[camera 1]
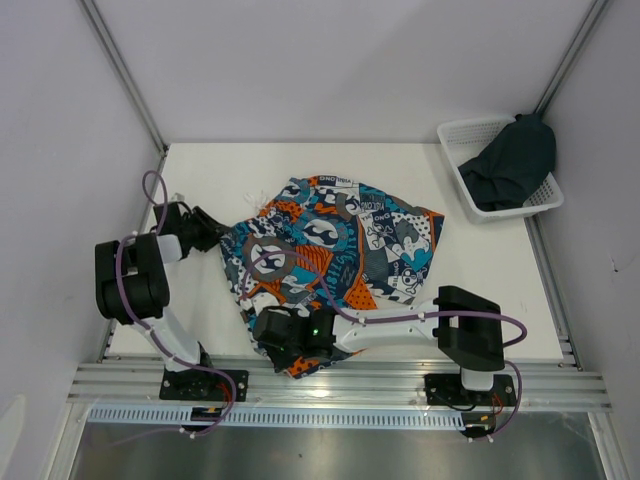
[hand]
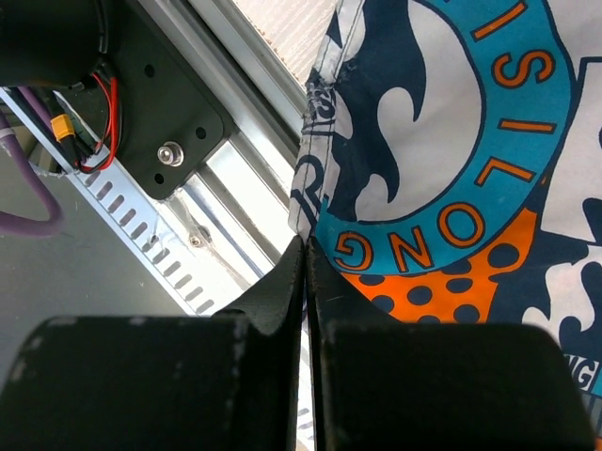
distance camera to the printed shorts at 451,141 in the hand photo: 19 cm
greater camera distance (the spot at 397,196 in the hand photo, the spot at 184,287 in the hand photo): the spot at 184,287 in the hand photo
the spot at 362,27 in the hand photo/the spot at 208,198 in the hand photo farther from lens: the spot at 208,198 in the hand photo
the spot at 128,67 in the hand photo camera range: 22 cm
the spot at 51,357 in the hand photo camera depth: 4 cm
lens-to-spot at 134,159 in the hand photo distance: 24 cm
